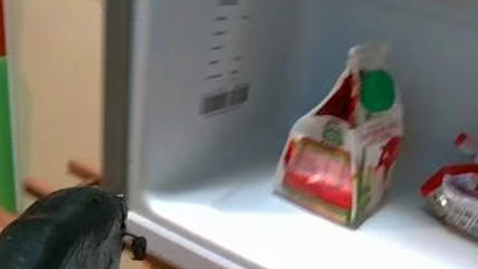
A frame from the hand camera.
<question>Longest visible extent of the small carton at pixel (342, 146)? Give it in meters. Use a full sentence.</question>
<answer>A ruler laid along the small carton at pixel (342, 146) would read about 0.122 m.</answer>
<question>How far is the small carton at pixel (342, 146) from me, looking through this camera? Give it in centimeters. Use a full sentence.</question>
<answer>From the viewpoint of this photo, the small carton at pixel (342, 146) is 38.2 cm away.</answer>
